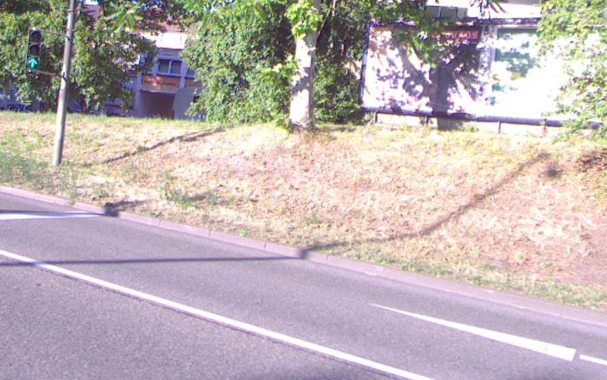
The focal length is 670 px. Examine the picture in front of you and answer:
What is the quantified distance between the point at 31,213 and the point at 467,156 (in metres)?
8.95

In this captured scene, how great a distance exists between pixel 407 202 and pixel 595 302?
488 cm

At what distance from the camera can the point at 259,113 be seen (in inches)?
836

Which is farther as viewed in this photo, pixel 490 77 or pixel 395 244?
pixel 490 77

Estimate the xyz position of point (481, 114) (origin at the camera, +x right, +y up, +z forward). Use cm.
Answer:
(518, 213, 1983)

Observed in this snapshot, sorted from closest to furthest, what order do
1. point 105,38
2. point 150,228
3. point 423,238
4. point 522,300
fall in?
point 522,300
point 150,228
point 423,238
point 105,38

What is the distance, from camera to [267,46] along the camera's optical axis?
20.9 metres

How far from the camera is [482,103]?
19.8 m

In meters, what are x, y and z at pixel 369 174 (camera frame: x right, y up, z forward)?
(1.36, 0.33, 14.15)

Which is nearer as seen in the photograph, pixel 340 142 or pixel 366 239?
pixel 366 239

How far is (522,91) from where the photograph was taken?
19.3 m

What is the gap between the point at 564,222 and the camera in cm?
1181

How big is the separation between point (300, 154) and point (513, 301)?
24.0 ft

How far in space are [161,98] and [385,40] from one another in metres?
40.9

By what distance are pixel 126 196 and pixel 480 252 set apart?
626cm

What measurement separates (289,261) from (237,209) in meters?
3.24

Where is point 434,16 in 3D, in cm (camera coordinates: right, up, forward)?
(378, 482, 1929)

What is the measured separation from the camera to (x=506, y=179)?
1351 cm

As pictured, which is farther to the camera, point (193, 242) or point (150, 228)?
point (150, 228)

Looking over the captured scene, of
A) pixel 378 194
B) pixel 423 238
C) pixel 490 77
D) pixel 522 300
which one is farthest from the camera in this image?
pixel 490 77

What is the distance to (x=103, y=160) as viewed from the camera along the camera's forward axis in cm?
1560

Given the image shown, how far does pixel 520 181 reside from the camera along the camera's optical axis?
13.4 meters

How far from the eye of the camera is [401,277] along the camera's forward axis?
29.3ft
